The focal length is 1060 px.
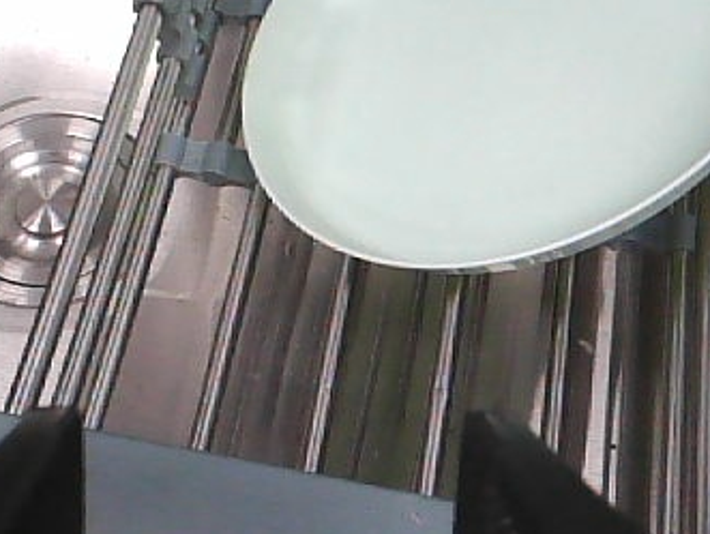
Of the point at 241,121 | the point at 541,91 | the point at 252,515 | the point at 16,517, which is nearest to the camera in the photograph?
the point at 16,517

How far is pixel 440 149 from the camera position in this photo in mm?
331

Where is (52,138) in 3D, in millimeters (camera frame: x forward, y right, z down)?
(540, -158, -67)

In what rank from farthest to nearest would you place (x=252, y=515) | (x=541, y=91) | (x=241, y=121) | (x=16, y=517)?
(x=241, y=121) > (x=541, y=91) > (x=252, y=515) > (x=16, y=517)

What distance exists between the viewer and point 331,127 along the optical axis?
0.35 m

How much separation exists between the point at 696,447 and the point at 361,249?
0.10m

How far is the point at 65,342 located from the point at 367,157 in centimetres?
11.3

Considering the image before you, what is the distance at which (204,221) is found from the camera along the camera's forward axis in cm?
50.5

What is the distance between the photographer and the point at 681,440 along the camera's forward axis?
0.963ft

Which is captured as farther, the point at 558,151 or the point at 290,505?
the point at 558,151

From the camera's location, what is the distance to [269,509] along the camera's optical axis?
24.0 centimetres

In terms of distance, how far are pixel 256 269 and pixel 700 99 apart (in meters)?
0.15

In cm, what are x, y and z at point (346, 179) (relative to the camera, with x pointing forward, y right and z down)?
(34.0, -0.2, -2.8)

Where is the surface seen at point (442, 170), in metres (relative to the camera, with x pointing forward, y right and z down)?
(0.326, 0.027, -0.030)

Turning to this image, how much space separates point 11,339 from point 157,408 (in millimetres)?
83

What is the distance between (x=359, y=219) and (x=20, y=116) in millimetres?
289

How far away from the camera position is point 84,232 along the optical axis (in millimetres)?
299

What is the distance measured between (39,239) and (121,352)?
0.23 m

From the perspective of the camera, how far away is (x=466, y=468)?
0.12 meters

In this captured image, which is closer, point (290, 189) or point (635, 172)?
point (635, 172)

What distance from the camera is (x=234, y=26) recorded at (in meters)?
0.38

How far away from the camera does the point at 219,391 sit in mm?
341

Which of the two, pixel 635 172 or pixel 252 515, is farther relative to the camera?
pixel 635 172
